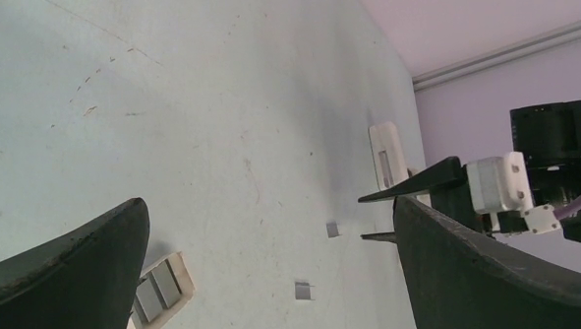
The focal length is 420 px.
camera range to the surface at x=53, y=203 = 22 centimetres
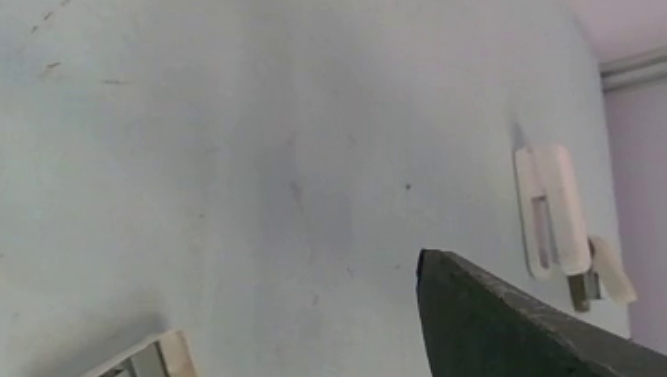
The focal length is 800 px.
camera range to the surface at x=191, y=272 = 31 centimetres
